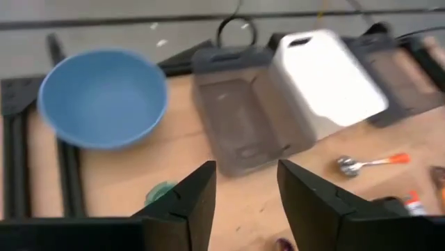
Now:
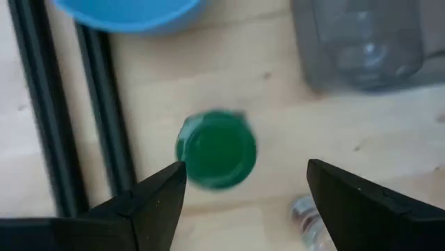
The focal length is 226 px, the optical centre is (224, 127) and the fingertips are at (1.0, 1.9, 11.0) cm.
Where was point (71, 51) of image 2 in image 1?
[45, 168]
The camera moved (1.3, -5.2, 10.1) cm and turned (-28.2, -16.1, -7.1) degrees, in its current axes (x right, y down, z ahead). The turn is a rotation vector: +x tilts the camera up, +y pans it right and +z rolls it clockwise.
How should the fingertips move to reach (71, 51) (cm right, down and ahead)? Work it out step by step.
In image 1: (45, 168)
Lens distortion: small
With the camera's turn undone = (45, 168) rotated by (28.2, 16.1, 7.1) degrees = (129, 39)
Disparity in x = 129 - 71 = 58 px
Pixels from centre = 129 - 224 = -95 px
Depth = (focal length * move right - pixels from centre * move ahead) / disparity = (226 * 1.3 - (-95) * 10.1) / 58 = (293.8 - (-959.5)) / 58 = 1253.3 / 58 = 21.6 cm
Right of the camera ~ -14.8 cm
Down from the camera ~ -7.3 cm
Offset = (right, down, depth) - fingertips = (-14.8, -7.3, 21.6) - (1.0, 1.9, 11.0) = (-15.8, -9.2, 10.6) cm
Between the fingers? no
